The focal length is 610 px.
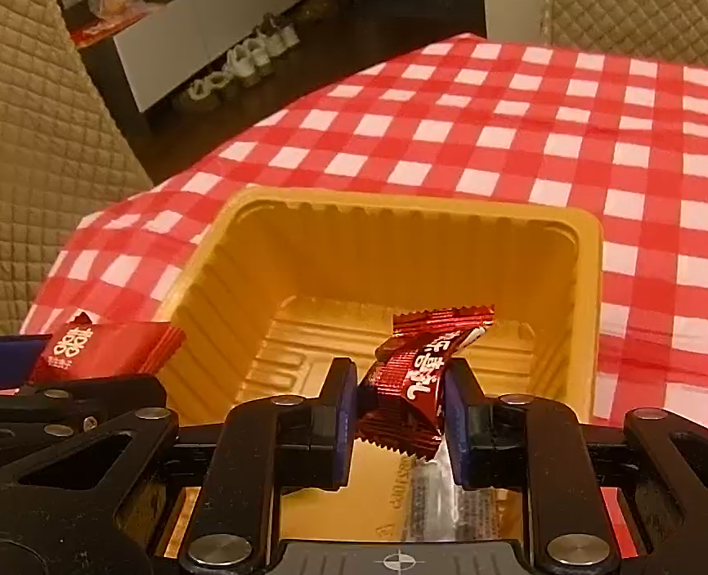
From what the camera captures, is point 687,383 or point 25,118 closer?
point 687,383

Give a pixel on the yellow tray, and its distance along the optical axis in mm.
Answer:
[589,283], 268 mm

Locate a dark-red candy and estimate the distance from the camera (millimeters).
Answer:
[413,377], 137 millimeters

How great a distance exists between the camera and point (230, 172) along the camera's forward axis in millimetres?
501

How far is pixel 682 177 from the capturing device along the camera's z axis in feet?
1.30

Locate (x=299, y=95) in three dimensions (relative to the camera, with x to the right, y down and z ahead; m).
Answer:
(-0.209, -0.709, 2.188)

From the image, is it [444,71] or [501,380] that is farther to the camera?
[444,71]

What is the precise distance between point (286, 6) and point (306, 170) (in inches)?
95.04

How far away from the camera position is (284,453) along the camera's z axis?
0.09 metres

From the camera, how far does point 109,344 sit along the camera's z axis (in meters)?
0.19

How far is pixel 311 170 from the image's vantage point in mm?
487

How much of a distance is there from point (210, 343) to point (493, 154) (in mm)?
263

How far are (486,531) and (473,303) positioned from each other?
5.49 inches

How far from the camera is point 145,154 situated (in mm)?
2066

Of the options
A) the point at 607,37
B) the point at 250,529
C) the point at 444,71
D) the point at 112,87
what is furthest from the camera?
the point at 112,87

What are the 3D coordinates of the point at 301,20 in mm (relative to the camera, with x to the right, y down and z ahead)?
(-256, -1211, 2594)

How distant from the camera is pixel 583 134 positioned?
45.3 centimetres

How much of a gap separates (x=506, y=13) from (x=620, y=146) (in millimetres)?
1072

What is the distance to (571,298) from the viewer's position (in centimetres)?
27.3
